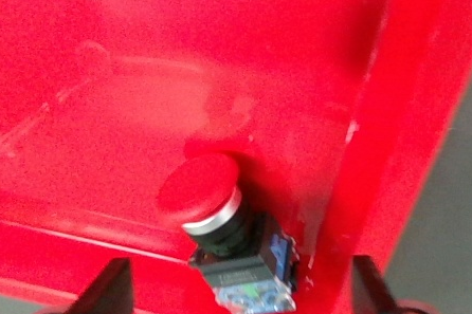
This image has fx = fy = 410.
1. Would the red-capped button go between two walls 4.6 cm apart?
yes
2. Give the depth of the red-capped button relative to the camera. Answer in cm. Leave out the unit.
16.7
